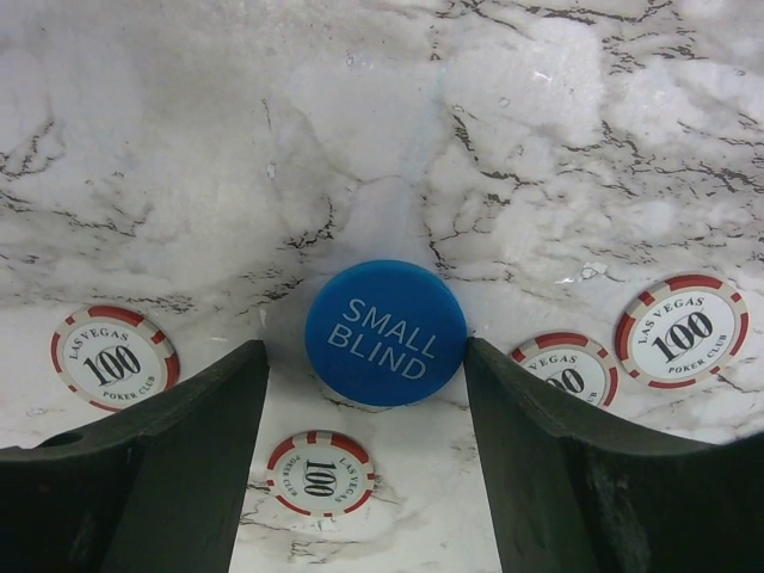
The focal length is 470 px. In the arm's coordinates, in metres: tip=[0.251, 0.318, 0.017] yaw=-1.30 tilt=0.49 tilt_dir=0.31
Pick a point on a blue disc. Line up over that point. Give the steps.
Blue disc: pixel (386, 328)
Spot straight below the gripper: (366, 350)
Gap right in the picture ≈ 0.007 m
Gap up in the picture ≈ 0.010 m
Picture right, in the arm's axes = (cos(yaw), sin(yaw)) = (cos(-1.30), sin(-1.30)) = (0.267, -0.964)
Picture up, in the arm's axes = (-sin(yaw), cos(yaw)) = (0.964, 0.267)
Move = gap right × picture right + gap up × picture up = 0.007 × (0.267, -0.964) + 0.010 × (0.964, 0.267) = (0.012, -0.004) m
Goal = tip + move = (0.251, 0.318) + (0.012, -0.004) = (0.263, 0.314) m
Distance to move = √(0.012² + (-0.004)²) = 0.013 m
Lined up to begin with (within 0.02 m)? 0.013 < 0.02, so yes
